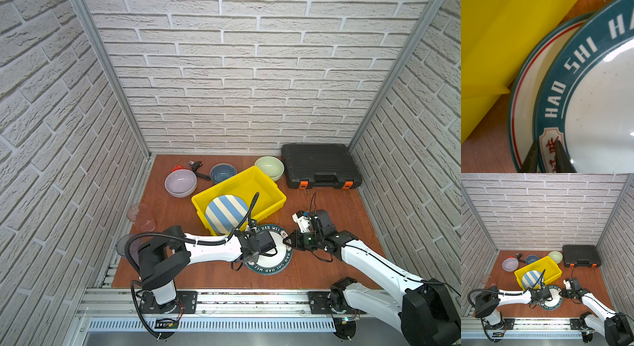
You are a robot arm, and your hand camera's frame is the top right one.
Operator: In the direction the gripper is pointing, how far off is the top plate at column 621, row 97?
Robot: 2.0 cm
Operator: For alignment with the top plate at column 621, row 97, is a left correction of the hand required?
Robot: no
